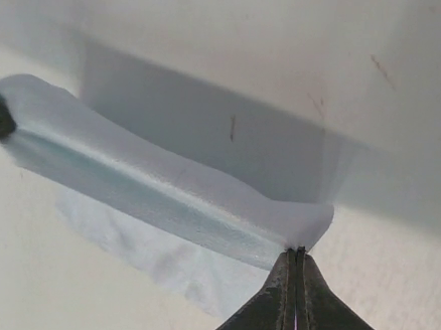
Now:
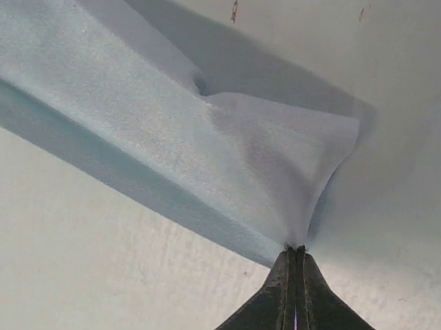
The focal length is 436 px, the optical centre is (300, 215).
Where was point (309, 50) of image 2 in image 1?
[286, 159]
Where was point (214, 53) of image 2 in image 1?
[219, 162]
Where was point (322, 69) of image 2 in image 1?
[297, 172]
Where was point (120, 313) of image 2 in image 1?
out of view
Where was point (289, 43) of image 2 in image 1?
[272, 154]
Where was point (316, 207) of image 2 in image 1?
hidden
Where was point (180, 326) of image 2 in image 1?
out of view
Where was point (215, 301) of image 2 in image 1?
out of view
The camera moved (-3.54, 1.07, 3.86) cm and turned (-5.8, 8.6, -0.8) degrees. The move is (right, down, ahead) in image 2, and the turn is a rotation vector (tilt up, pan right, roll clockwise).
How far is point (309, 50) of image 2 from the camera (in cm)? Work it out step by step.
Same point in image 1: (286, 159)
Lens distortion: small
Corrected for the turn = (286, 159) rotated by (5.8, -8.6, 0.8) degrees = (220, 111)
Shift in x = 220 - 309 = -89 px
Pixels from centre = 220 - 300 = -80 px
Depth = (focal length · move right - pixels from centre · move ahead) / shift = (436 · (-3.54) - (-80) · 3.86) / (-89) = (-1543.44 - (-308.8)) / (-89) = -1234.64 / (-89) = 13.9 cm
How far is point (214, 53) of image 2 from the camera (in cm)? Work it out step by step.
Same point in image 1: (219, 162)
Lens distortion: small
Corrected for the turn = (219, 162) rotated by (5.8, -8.6, 0.8) degrees = (148, 112)
Shift in x = 148 - 214 = -66 px
Pixels from centre = 148 - 300 = -152 px
Depth = (focal length · move right - pixels from centre · move ahead) / shift = (436 · (-3.54) - (-152) · 3.86) / (-66) = (-1543.44 - (-586.72)) / (-66) = -956.72 / (-66) = 14.5 cm
